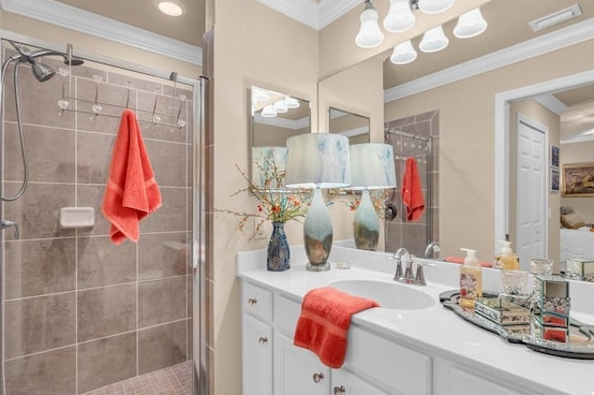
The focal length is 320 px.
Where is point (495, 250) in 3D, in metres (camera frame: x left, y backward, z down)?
(-0.84, -1.31, 0.23)

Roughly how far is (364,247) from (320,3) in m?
1.53

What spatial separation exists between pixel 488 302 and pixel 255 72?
160 centimetres

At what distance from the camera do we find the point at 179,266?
2.42 m

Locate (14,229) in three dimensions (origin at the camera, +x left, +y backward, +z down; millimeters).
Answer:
(1598, -1920, 183)

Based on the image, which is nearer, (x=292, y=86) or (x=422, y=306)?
(x=422, y=306)

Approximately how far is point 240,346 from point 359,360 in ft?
2.99

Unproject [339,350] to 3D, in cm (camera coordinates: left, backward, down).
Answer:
(-14, -107, 52)

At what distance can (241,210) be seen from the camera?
179 centimetres

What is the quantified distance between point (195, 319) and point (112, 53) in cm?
189

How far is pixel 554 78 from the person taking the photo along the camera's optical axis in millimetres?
1165

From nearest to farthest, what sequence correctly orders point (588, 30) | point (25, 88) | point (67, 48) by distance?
point (588, 30)
point (67, 48)
point (25, 88)

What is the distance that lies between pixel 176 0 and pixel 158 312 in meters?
2.05

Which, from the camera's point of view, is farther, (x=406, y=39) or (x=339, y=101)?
(x=339, y=101)

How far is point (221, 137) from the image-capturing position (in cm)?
173

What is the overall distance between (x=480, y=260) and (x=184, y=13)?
2.23m

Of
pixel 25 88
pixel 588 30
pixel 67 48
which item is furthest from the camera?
pixel 25 88

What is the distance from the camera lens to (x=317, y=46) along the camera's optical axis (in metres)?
2.16

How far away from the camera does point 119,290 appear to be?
223 cm

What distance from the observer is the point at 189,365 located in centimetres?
218

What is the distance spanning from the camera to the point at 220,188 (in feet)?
5.64

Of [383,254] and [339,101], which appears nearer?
[383,254]

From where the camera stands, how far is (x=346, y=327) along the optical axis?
1067 mm
